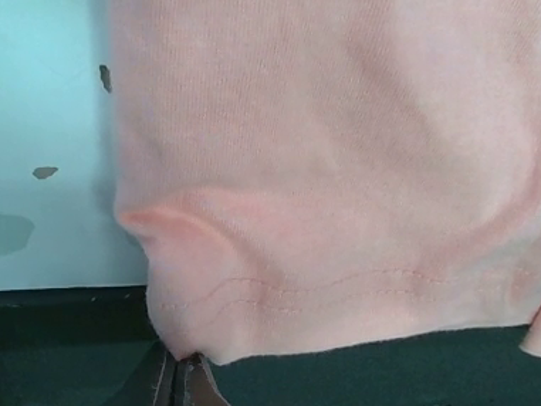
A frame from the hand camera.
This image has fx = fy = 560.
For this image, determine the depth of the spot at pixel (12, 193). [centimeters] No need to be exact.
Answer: 12 cm.
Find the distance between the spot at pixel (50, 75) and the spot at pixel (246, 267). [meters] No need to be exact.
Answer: 0.06 m.
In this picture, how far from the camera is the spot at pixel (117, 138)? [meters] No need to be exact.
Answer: 0.11 m.
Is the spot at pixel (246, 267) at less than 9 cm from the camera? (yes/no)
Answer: No.
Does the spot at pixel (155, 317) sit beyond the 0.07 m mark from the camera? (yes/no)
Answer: Yes.
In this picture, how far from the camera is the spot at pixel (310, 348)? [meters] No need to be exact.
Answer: 0.15 m.
